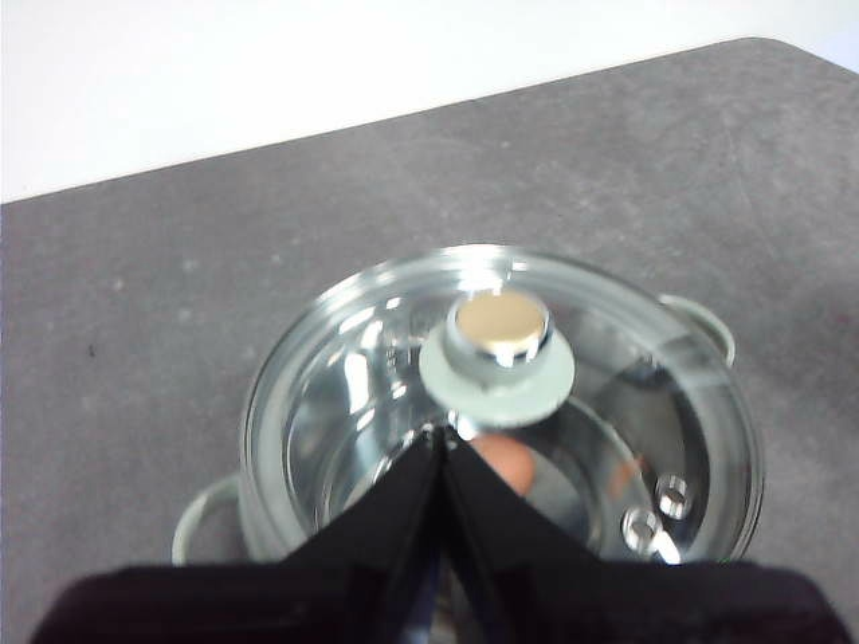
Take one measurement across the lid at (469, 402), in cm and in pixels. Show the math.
True size ≈ 24.1 cm
Opposite edges: (250, 400), (743, 405)
Size in the image = √((743 - 250)² + (405 - 400)²) = 493 px
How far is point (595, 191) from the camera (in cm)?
66.6
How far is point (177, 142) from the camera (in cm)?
71.0
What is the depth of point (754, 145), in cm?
72.7
